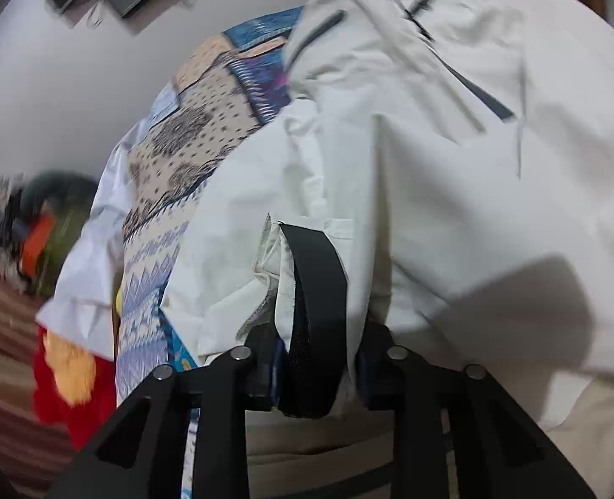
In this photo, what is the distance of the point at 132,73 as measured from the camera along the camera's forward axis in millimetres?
795

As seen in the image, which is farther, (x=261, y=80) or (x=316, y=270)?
(x=261, y=80)

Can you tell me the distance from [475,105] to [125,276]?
36.2 centimetres

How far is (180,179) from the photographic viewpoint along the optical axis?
0.937ft

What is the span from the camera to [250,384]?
7.2 centimetres

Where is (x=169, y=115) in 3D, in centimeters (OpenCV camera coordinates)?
(-24.1, -22.5, 36.1)

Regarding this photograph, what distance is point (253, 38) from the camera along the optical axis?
35.7 cm

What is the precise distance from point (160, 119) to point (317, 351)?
47.0 cm

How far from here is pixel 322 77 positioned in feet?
0.521

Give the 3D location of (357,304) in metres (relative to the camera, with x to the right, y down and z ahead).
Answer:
(0.018, 0.020, 0.092)

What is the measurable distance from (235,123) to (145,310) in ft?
0.793

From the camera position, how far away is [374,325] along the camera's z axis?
95 mm

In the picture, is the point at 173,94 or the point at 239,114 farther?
the point at 173,94

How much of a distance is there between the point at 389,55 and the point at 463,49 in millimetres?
60

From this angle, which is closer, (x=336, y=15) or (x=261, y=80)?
(x=336, y=15)

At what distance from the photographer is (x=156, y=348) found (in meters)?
0.180

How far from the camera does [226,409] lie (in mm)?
56
